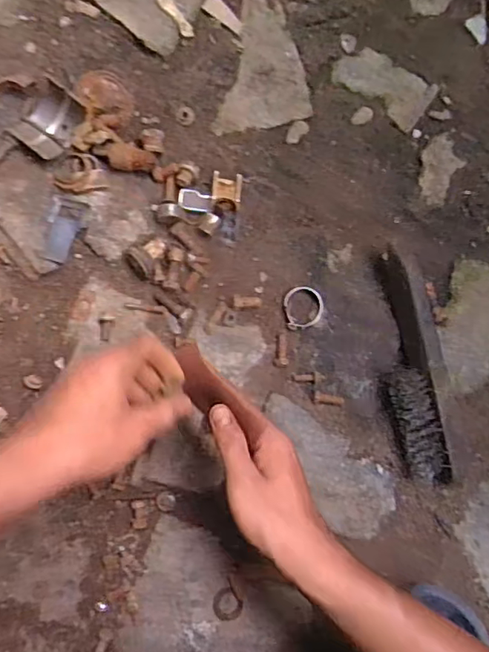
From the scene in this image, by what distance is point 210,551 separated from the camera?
523 millimetres

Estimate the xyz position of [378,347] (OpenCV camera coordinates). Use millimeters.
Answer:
(131, 21, 551)

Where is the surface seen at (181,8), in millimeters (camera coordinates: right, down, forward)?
(-62, -312, 539)

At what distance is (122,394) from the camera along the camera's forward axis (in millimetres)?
348

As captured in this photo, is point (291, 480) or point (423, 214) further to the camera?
point (423, 214)

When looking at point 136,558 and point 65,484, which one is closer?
point 65,484

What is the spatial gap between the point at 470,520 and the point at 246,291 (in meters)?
0.312

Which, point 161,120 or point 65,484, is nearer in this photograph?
point 65,484

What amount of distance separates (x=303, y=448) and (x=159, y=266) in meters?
0.223

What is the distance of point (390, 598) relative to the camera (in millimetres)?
366

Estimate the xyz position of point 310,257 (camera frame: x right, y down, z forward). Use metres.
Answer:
(0.066, -0.069, 0.556)

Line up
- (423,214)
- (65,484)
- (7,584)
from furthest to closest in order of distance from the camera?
1. (423,214)
2. (7,584)
3. (65,484)

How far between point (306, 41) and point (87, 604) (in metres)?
0.578

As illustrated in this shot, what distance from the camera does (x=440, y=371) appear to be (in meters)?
0.533

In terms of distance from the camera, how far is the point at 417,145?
1.890ft

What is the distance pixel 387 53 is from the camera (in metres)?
0.570

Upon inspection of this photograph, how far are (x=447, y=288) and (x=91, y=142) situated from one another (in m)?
0.378

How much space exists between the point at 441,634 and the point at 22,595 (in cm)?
35.8

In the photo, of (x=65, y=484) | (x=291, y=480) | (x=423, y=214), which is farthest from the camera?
(x=423, y=214)

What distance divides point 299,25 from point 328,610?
1.710 feet

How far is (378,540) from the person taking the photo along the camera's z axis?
545 millimetres

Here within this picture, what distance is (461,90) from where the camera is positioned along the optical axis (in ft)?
1.911

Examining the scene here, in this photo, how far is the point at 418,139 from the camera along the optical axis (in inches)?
22.69
